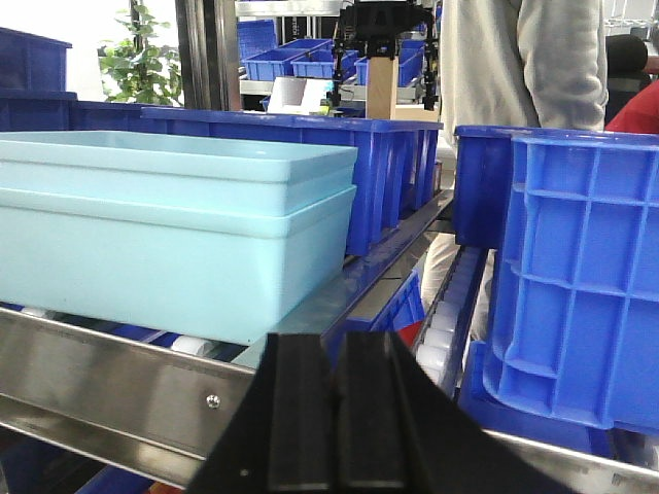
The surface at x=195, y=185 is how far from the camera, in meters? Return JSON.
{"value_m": 0.358}
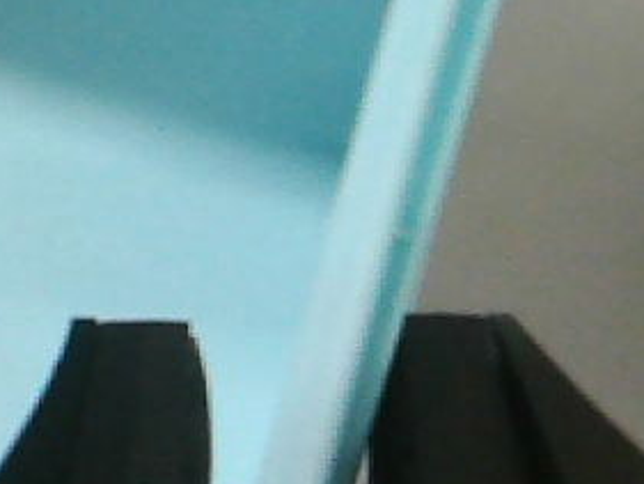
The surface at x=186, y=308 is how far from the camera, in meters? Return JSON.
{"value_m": 0.229}
